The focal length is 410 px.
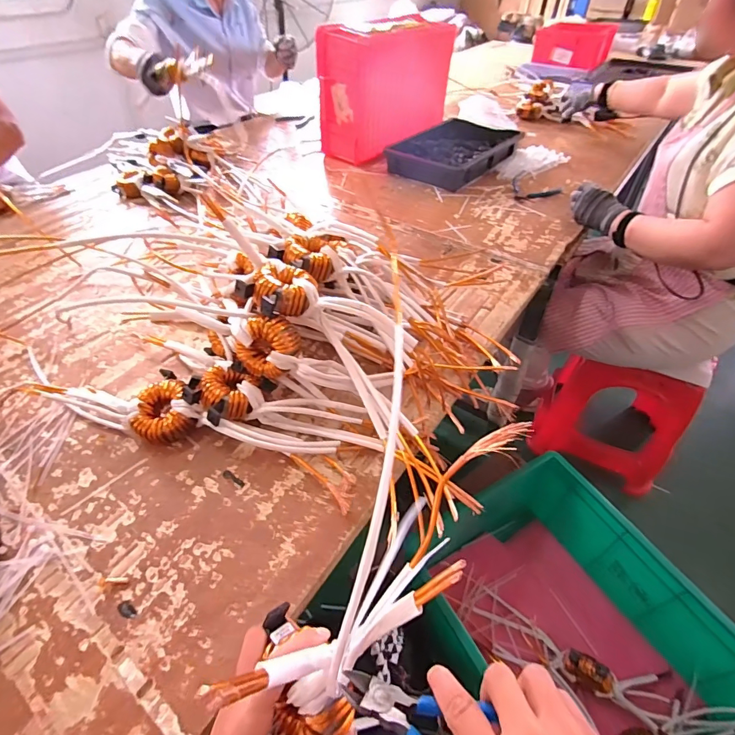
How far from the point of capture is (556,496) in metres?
0.912

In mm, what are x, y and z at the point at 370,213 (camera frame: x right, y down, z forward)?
(7, -351, 941)

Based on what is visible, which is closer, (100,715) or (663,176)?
(100,715)

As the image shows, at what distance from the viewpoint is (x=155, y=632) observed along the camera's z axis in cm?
37.2

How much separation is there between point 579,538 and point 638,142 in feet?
3.710

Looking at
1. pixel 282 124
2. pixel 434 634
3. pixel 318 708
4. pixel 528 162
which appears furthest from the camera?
pixel 282 124

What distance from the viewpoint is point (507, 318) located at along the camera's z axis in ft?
2.217

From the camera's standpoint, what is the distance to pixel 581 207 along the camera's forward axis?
889 mm

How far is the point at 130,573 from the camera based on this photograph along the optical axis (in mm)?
408

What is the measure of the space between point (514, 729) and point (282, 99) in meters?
2.026

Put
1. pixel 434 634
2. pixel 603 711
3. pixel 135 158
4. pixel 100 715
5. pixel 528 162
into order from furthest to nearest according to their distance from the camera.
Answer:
pixel 528 162 → pixel 135 158 → pixel 603 711 → pixel 434 634 → pixel 100 715

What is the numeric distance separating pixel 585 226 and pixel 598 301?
0.572 ft

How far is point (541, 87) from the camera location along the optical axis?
1.372 meters

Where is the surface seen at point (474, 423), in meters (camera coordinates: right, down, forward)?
(0.350, 0.185, 1.355)

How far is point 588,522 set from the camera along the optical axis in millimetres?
869

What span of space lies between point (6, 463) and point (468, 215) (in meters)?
0.916

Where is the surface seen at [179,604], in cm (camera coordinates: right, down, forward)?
(-17.6, 22.2, 38.7)

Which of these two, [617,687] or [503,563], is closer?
[617,687]

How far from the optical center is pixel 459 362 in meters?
0.580

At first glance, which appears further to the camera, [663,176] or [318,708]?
[663,176]

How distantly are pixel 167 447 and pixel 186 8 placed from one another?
1349mm

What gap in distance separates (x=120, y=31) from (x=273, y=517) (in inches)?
53.77

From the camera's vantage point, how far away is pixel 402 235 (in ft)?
2.828
